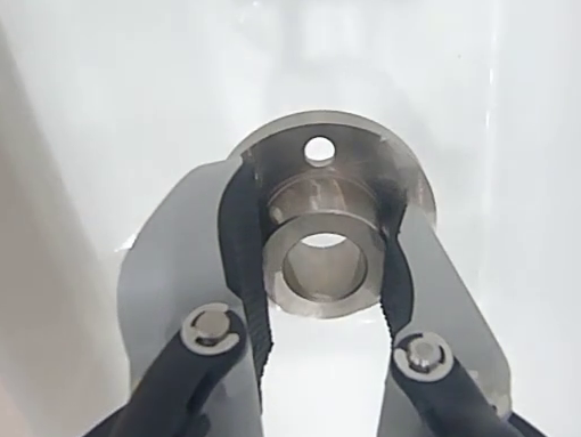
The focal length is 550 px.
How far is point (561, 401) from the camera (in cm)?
27.8
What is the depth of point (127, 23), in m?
0.187
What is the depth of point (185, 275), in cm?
9.7
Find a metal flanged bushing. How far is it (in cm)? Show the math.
Pixel: (332, 175)
Edges: (270, 226), (430, 190)
Span in pixels = sqrt((430 - 270)^2 + (226 - 190)^2) = 164 px
Real span: about 3.9 cm
Depth = focal length * real span / span in pixels = 550 * 3.9 / 164 = 13.1 cm
